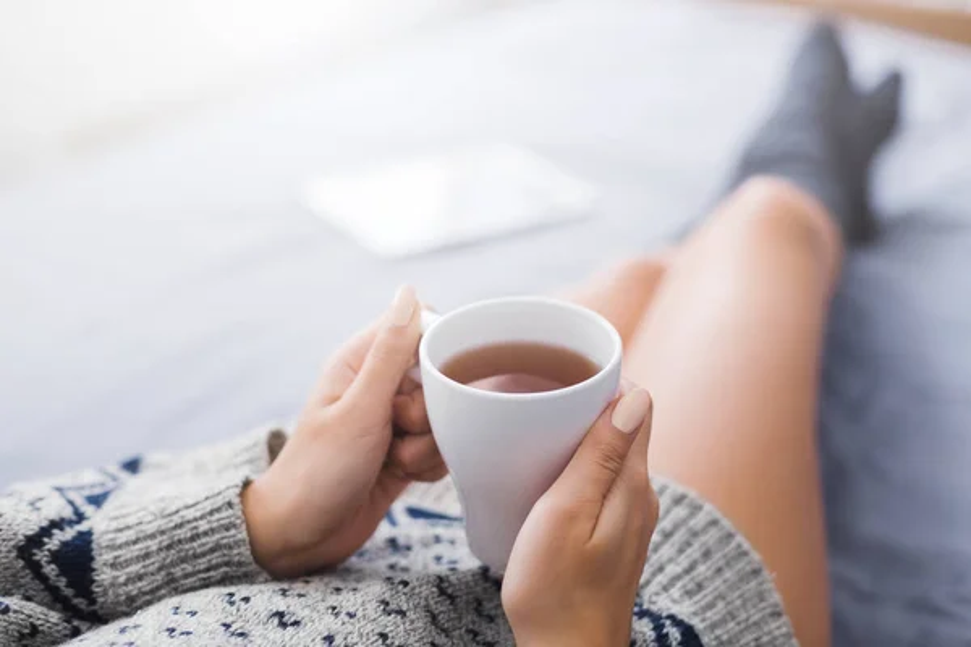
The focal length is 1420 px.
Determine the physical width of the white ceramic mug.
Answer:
about 6.9 centimetres
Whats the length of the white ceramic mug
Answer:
about 11.0 centimetres
